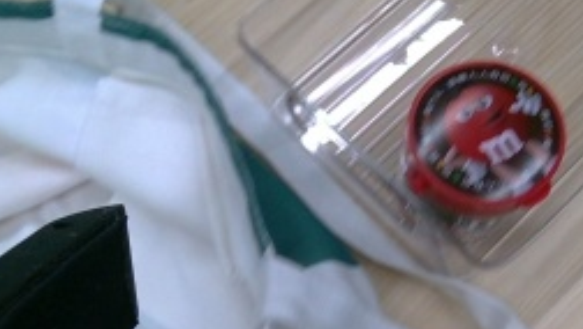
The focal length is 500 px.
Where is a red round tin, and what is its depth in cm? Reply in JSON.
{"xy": [484, 137], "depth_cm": 21.5}
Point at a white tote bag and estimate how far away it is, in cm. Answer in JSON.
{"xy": [72, 154], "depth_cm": 25.2}
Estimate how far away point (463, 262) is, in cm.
27.3
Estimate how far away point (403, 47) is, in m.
0.306
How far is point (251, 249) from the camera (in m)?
0.192
